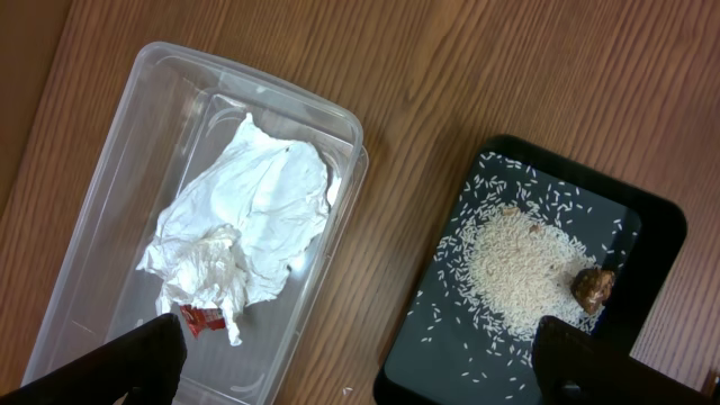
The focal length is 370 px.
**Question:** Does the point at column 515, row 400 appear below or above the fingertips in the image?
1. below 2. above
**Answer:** 1

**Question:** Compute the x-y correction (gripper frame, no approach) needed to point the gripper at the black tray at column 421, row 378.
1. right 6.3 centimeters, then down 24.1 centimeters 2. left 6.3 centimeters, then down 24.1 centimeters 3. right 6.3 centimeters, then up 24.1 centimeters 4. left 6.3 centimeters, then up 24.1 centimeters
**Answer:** 1

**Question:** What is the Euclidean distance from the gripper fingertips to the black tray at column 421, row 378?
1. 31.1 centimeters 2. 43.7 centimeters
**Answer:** 1

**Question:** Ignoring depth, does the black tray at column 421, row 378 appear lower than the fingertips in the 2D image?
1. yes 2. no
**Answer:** 1

